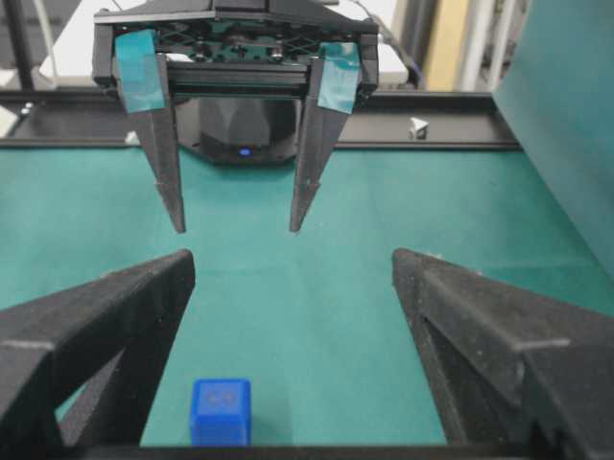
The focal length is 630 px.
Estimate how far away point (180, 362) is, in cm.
49.4
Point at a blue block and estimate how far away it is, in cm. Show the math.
Position in the image: (221, 414)
Edge pixels: (191, 413), (249, 413)
Size in pixels = 249 - 191 = 58 px
Physical size: about 3.8 cm
Distance = focal length * physical size / size in pixels = 630 * 3.8 / 58 = 41.3 cm
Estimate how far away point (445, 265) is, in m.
0.13
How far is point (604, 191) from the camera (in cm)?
62.5
